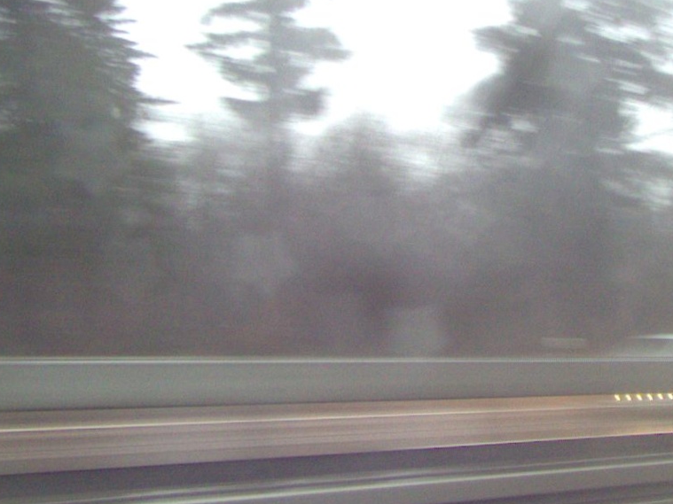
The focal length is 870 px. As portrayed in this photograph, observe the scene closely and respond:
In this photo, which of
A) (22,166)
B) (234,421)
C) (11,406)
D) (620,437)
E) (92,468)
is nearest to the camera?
(11,406)

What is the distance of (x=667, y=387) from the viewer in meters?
4.81

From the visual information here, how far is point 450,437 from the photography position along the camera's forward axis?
484 centimetres

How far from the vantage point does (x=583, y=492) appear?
4.25 metres

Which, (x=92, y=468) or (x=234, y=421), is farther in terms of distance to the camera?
(x=234, y=421)

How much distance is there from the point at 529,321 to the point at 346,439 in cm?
3553

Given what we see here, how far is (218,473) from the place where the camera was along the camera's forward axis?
3.84 meters

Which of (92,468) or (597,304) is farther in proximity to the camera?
(597,304)

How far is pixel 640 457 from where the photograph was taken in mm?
4525

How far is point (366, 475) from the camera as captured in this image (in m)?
3.87

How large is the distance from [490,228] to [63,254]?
697 inches

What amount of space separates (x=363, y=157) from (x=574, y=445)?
87.9 feet

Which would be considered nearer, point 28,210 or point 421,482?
point 421,482

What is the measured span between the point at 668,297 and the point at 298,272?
19135mm

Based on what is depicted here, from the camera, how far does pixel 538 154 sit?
36386 mm

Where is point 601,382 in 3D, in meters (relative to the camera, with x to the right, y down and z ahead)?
(1.42, 0.67, 4.54)

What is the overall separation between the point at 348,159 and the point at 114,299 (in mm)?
9913

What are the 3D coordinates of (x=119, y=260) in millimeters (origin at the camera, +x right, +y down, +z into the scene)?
(-6797, 302, 28022)

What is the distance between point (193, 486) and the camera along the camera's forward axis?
381 centimetres

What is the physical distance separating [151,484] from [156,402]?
59 centimetres

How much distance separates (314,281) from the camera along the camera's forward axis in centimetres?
3073

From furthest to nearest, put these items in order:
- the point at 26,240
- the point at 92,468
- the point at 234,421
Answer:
the point at 26,240
the point at 234,421
the point at 92,468

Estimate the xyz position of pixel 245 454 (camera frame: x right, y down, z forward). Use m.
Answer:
(-0.42, 0.90, 3.99)
